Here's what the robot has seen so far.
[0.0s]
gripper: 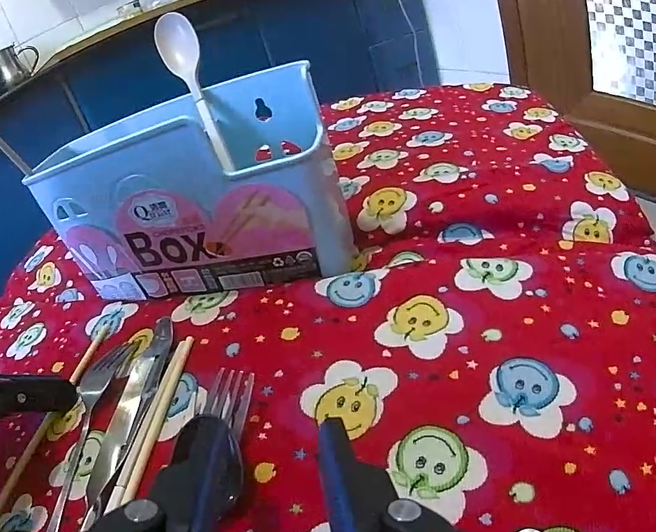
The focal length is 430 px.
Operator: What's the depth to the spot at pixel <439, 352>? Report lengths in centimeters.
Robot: Somewhere near 17 centimeters.
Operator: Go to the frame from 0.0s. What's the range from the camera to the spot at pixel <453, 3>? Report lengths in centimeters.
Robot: I'd say 126 centimeters.
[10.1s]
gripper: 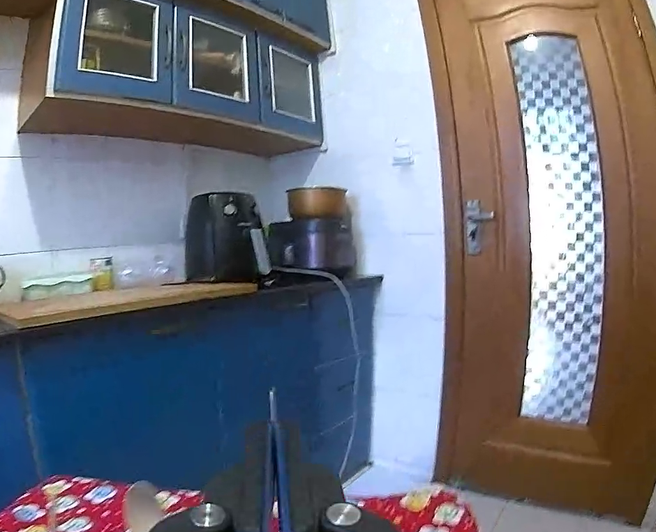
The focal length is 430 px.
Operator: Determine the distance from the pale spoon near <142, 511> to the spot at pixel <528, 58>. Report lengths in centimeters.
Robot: Around 157 centimeters.
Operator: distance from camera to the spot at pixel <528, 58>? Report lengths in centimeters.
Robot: Roughly 123 centimeters from the viewpoint.
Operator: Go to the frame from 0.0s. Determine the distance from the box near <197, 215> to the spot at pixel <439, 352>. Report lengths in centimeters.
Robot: That's roughly 14 centimeters.
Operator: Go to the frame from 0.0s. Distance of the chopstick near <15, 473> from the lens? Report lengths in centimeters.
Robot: The depth is 17 centimeters.
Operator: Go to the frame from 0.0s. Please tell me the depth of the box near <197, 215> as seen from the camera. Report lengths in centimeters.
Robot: Maybe 22 centimeters.
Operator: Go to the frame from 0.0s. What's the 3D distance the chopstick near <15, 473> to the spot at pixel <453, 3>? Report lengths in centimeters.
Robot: Close to 164 centimeters.
